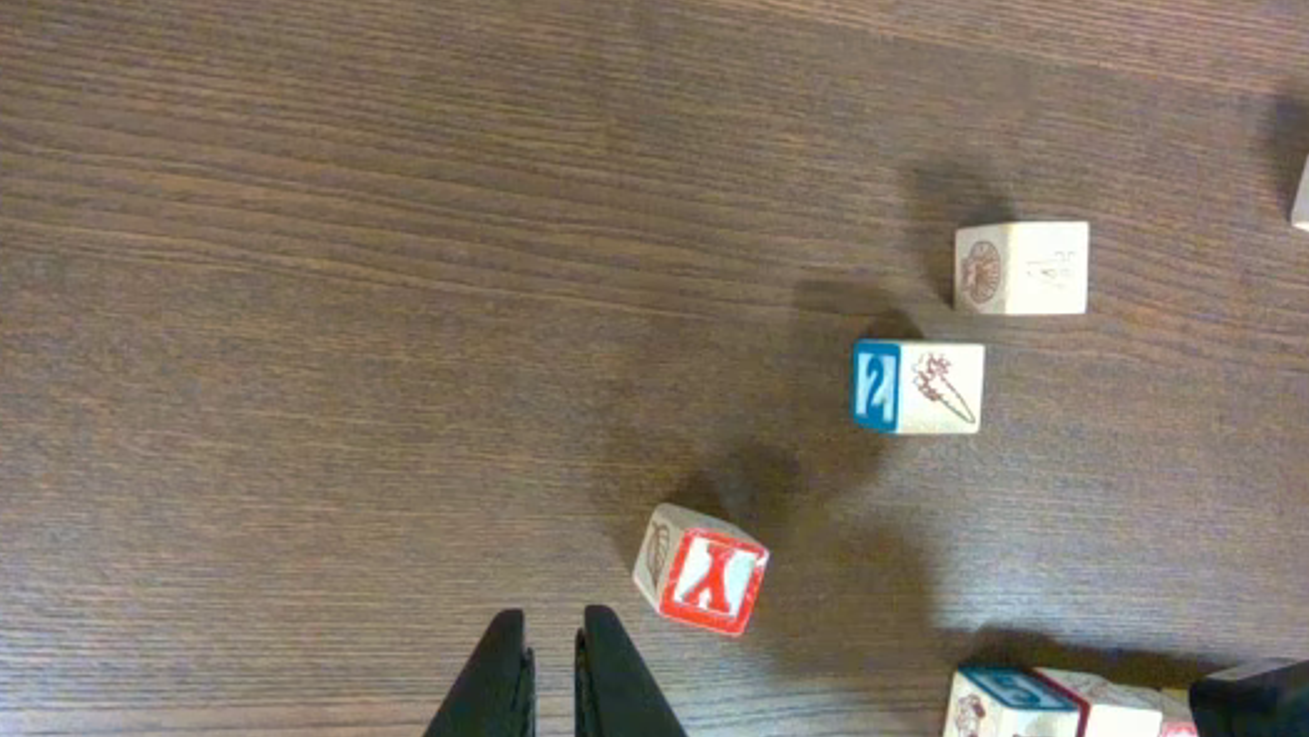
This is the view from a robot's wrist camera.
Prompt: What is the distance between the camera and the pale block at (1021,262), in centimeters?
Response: ~26.6 cm

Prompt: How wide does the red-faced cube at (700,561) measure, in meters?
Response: ~0.040 m

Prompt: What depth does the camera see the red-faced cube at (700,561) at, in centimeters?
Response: ~25.5 cm

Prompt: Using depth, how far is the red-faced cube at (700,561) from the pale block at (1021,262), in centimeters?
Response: ~14.5 cm

